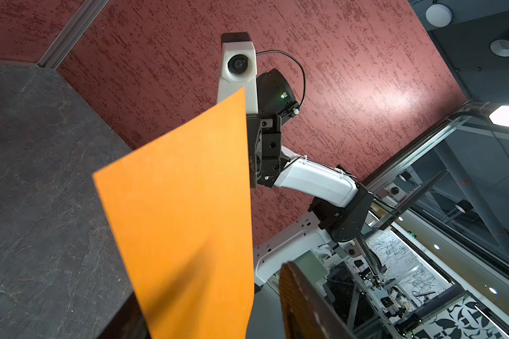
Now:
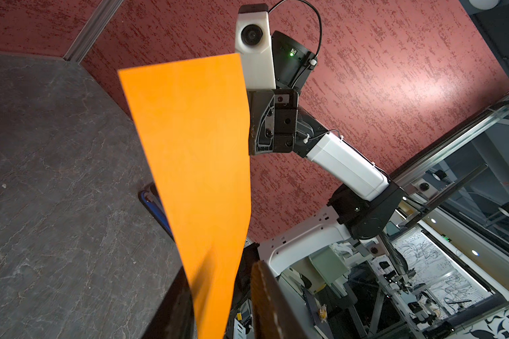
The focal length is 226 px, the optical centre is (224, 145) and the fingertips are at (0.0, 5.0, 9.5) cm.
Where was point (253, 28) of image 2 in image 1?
[240, 57]
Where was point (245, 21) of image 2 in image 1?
[232, 51]
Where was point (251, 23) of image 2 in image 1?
[238, 53]
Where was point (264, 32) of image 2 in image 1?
[250, 62]
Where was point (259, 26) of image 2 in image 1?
[246, 55]
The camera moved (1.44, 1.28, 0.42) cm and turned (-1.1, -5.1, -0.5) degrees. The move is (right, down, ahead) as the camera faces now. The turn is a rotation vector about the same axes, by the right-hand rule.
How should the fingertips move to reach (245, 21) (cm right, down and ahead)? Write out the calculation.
Same point in image 1: (232, 51)
Lens distortion: small, but non-square pixels can throw off triangulation
Depth ≈ 22.0 cm
Right of the camera ≈ 2.1 cm
Down from the camera ≈ -11.3 cm
From the fingertips = (right, down, depth) - fingertips = (2.1, -11.3, 22.0) - (0.0, 5.0, 9.5) = (2.1, -16.3, 12.5) cm
Between the fingers? no
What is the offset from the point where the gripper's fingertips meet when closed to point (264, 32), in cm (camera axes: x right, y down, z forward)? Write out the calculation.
Same point in image 1: (250, 62)
Lens distortion: small, but non-square pixels can throw off triangulation
Depth ≈ 22.4 cm
Right of the camera ≈ 4.0 cm
Down from the camera ≈ -10.5 cm
From the fingertips = (right, down, depth) - fingertips = (4.0, -10.5, 22.4) - (0.0, 5.0, 9.5) = (4.0, -15.5, 12.9) cm
Between the fingers? no
